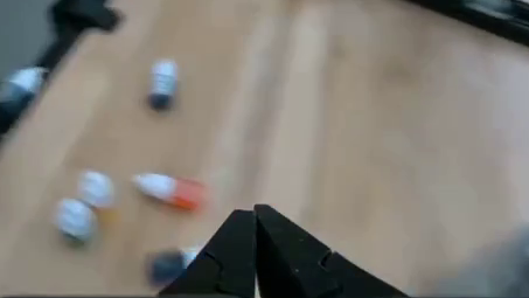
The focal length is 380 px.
Jaw opening for the white cap at pixel column 96, row 185? Reply in plain English.
=> Approximately 2.0 centimetres.
